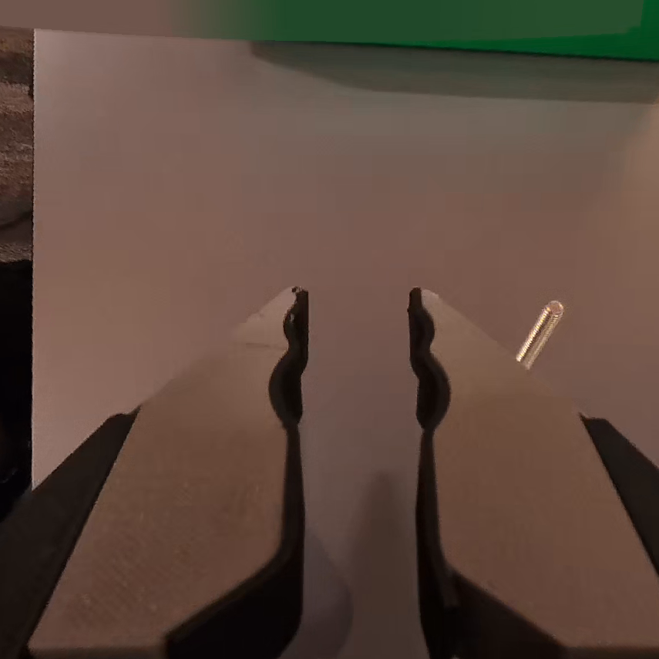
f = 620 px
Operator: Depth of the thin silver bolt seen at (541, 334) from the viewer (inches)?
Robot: 7.7 in, roughly.
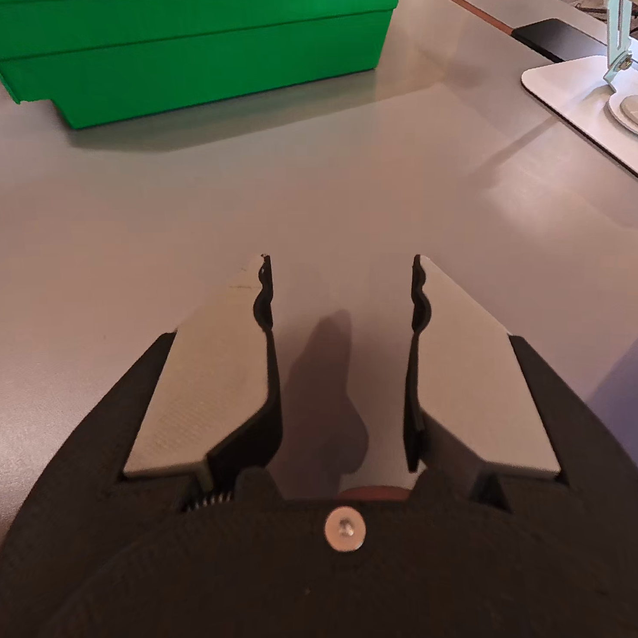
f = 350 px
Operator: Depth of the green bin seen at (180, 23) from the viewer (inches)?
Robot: 8.4 in, roughly.
